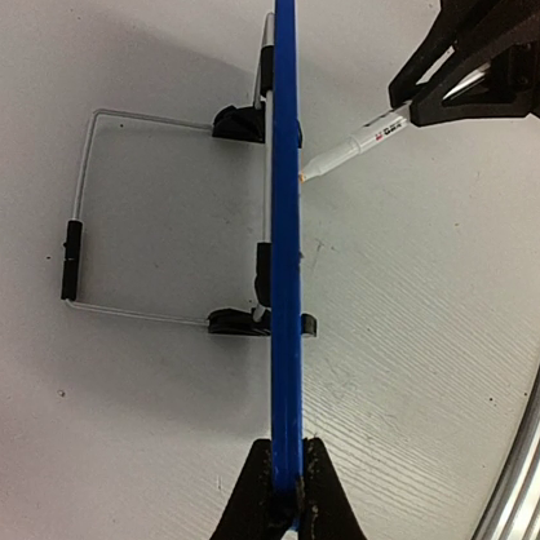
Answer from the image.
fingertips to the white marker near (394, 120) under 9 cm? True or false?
False.
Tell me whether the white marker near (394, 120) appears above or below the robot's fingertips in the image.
Above.
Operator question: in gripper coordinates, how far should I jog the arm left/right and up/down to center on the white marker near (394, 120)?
4.6 cm to the right / 4.8 cm up.
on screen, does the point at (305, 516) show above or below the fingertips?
Below.
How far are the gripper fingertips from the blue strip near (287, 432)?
2.2 cm.
